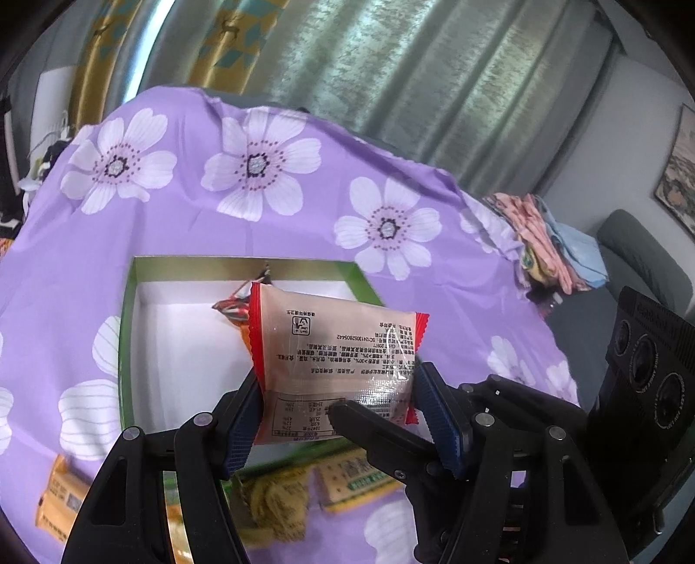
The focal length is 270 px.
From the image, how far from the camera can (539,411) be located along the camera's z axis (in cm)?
10.4

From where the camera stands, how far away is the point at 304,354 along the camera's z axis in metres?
0.104

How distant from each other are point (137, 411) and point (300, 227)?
41.9 centimetres

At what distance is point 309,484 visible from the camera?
19.2 centimetres

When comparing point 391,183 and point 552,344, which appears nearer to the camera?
point 391,183

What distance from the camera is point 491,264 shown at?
590mm

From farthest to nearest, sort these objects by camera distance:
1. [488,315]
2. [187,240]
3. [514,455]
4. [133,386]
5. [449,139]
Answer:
1. [449,139]
2. [488,315]
3. [187,240]
4. [133,386]
5. [514,455]

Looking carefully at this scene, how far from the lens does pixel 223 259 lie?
0.252 metres

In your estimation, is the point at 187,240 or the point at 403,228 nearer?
the point at 187,240

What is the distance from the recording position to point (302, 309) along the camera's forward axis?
0.106 metres

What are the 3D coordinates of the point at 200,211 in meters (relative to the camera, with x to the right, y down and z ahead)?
(-0.252, -0.149, 0.400)

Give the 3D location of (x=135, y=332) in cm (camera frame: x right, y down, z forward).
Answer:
(-19.2, 3.3, 18.8)

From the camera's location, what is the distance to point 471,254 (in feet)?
1.914

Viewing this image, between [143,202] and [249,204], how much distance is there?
0.674ft

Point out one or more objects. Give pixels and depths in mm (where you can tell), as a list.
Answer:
- open green-rimmed box [126, 347]: 154 mm
- purple flowered cloth [182, 226]: 352 mm
- yellow packet [57, 498]

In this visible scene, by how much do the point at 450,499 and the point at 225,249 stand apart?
0.387m

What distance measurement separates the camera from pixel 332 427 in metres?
0.104

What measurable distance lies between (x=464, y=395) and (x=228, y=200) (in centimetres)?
49.7
